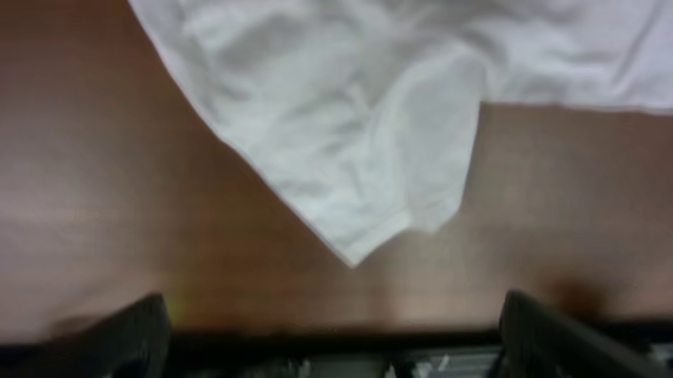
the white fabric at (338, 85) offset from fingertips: 0.0 inches to the right, 1.4 inches up, 6.1 inches forward
